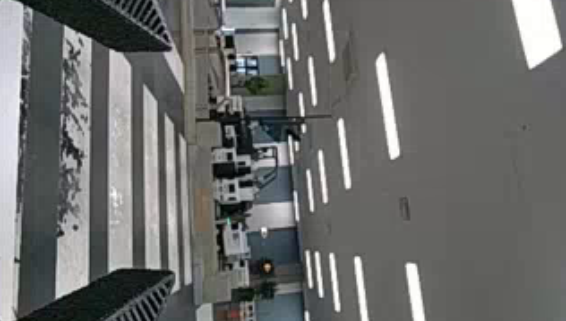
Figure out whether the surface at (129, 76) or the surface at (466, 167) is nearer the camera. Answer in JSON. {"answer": "surface at (466, 167)"}
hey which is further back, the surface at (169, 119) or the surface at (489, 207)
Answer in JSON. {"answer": "surface at (169, 119)"}
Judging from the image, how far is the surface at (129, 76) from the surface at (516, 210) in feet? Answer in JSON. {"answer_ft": 11.2}
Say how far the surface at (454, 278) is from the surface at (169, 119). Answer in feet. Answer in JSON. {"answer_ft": 13.0}
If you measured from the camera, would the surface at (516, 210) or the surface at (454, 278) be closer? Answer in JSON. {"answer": "surface at (516, 210)"}
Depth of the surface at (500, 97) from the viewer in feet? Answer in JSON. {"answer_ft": 7.9}
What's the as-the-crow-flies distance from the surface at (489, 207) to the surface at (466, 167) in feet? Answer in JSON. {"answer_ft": 1.3}
